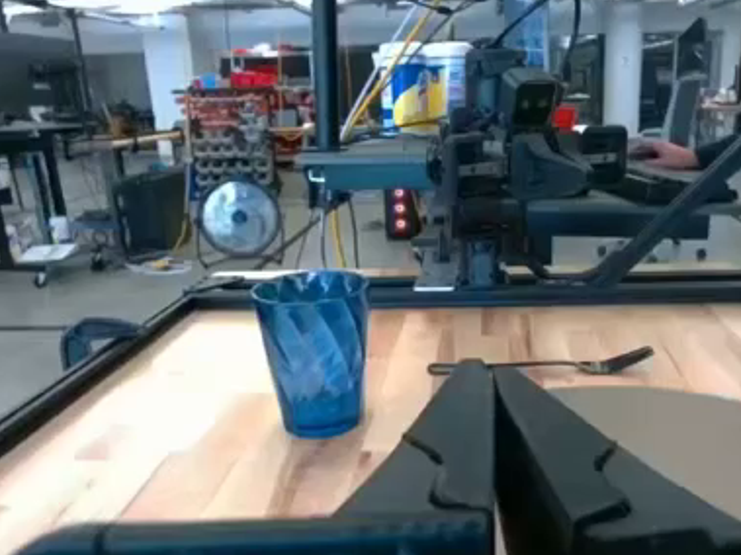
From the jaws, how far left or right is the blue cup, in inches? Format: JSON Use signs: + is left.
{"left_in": 3.2}
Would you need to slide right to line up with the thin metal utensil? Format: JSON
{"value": true}
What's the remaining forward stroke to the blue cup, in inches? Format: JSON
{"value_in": 9.6}
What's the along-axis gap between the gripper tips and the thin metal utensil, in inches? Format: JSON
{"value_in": 11.9}
